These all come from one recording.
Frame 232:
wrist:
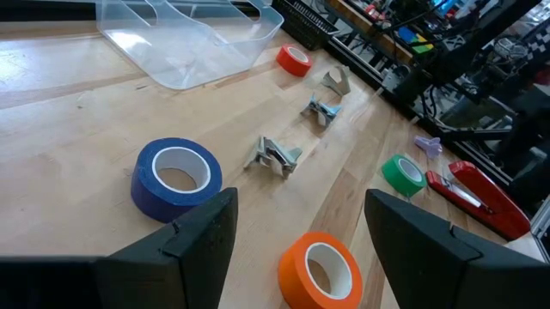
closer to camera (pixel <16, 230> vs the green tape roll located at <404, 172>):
pixel <16, 230>
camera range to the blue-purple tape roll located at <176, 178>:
224 mm
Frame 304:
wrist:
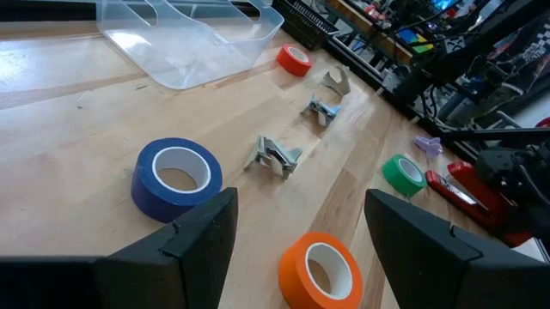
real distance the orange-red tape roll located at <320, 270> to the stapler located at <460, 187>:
376 mm
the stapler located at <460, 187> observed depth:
479 mm
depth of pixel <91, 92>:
241 mm
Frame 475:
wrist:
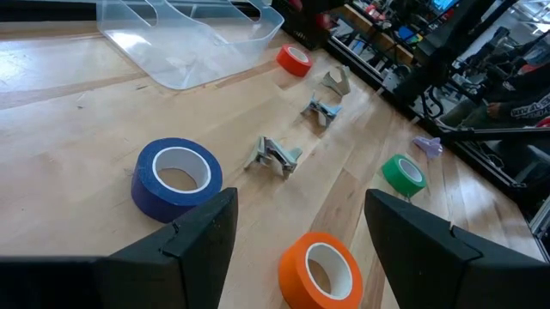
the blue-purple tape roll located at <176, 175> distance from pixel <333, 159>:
215 mm
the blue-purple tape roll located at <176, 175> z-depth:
226 mm
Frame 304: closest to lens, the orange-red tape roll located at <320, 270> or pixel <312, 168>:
the orange-red tape roll located at <320, 270>
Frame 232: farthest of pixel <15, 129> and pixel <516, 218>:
pixel <516, 218>
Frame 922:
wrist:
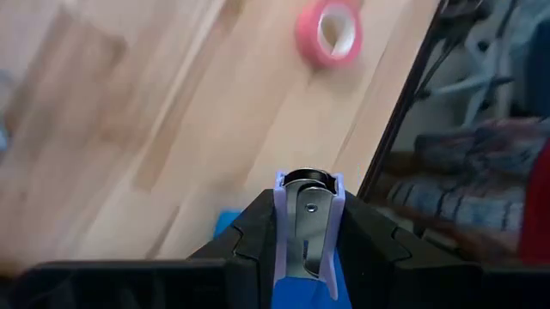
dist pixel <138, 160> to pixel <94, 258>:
83 mm
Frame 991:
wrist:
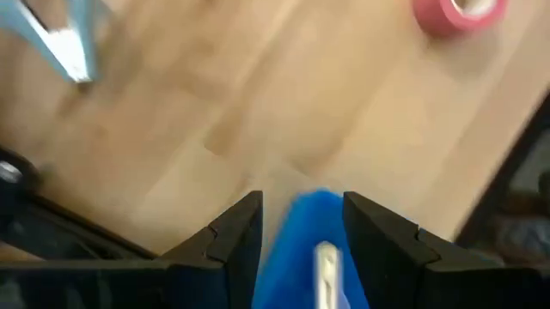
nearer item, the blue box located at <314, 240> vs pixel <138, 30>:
pixel <138, 30>
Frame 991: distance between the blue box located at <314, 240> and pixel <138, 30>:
193 mm
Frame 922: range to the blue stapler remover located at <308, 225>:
95 mm
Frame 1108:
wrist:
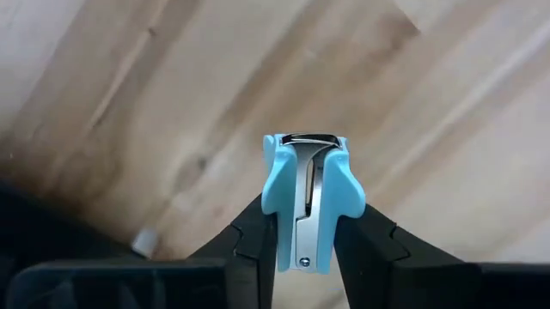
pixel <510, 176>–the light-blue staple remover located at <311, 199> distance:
131 mm
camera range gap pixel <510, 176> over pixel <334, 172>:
68 mm
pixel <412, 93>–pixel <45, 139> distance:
172 mm
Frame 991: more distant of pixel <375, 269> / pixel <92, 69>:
pixel <92, 69>
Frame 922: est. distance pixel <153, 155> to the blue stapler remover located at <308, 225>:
172 mm
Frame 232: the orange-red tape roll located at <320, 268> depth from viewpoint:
235 mm
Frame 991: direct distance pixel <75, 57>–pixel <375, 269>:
193 mm
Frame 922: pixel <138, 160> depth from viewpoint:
220 mm
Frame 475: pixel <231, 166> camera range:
267 mm
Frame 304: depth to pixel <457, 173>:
448 mm
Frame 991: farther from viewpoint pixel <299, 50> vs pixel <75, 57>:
pixel <299, 50>
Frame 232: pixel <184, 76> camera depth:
292 mm
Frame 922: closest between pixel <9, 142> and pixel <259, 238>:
pixel <259, 238>
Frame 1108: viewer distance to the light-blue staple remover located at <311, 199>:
86 mm
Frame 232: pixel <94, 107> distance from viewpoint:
231 mm
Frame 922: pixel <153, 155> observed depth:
225 mm
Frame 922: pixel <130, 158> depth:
217 mm
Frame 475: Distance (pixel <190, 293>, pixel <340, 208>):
264 mm
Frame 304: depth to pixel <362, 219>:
316 mm
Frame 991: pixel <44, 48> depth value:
156 mm
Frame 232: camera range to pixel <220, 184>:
215 mm
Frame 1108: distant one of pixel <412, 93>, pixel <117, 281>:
pixel <412, 93>
